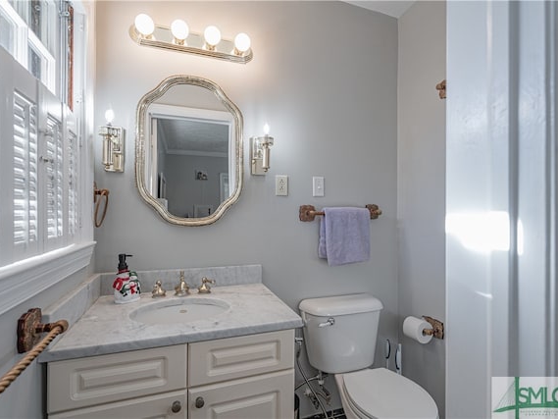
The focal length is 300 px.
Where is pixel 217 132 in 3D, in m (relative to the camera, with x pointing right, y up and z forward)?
(-0.32, 0.39, 1.56)

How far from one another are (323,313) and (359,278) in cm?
41

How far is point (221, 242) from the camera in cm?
156

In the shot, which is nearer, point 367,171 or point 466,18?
point 466,18

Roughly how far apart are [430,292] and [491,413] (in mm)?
1379

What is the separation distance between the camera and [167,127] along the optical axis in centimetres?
148

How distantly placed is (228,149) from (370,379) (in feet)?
4.28

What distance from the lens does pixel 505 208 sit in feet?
1.25

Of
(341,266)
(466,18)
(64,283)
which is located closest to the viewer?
(466,18)

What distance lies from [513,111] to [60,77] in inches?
51.3

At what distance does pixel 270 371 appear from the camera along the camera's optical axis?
1.08 metres

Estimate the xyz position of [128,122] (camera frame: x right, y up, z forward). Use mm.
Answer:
(-701, 408, 1420)

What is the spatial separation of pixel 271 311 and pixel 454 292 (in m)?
0.83

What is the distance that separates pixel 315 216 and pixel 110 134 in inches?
42.6

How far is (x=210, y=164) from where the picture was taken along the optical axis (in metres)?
1.54

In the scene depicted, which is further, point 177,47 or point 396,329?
point 396,329

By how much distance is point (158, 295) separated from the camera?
4.42 feet

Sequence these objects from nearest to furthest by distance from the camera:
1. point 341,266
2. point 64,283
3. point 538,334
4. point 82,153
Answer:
point 538,334 → point 64,283 → point 82,153 → point 341,266

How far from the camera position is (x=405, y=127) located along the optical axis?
187cm

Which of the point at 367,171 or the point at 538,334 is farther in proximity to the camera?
the point at 367,171

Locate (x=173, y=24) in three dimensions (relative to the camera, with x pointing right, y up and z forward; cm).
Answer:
(-50, 87, 143)

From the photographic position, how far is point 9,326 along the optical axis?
2.24 ft

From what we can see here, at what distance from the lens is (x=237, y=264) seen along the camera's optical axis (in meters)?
1.58
